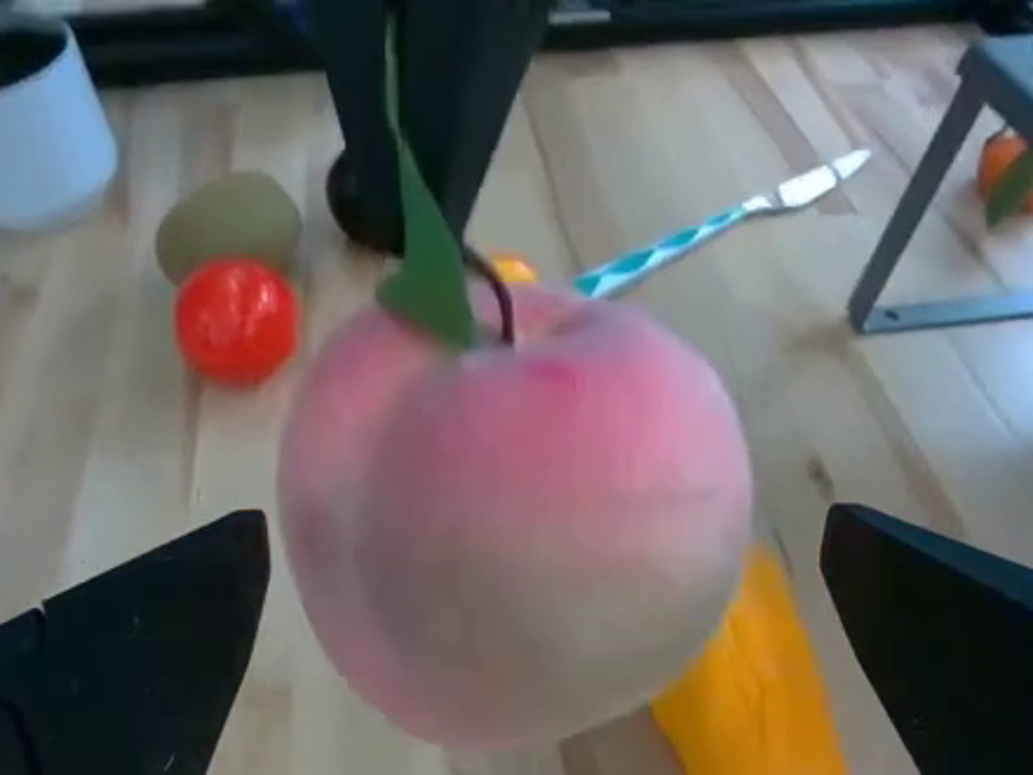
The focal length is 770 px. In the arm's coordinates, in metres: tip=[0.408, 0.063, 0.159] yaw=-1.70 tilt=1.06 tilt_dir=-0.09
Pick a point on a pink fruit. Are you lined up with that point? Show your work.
Pink fruit: pixel (515, 492)
Going straight down, the gripper lands at: (569, 550)
Offset right in the picture ≈ -0.007 m
Offset up in the picture ≈ -0.003 m
Picture right, in the arm's axes = (cos(yaw), sin(yaw)) = (cos(-1.70), sin(-1.70)) = (-0.129, -0.992)
Picture up, in the arm's axes = (-sin(yaw), cos(yaw)) = (0.992, -0.129)
Move = offset right · picture right + offset up · picture up = -0.007 · (-0.129, -0.992) + (-0.003) · (0.992, -0.129) = (-0.002, 0.007) m
Target = tip + move = (0.408, 0.063) + (-0.002, 0.007) = (0.406, 0.070) m
Distance to move = √((-0.002)² + 0.007²) = 0.007 m
Lined up (within 0.02 m)? 0.007 < 0.02, so yes
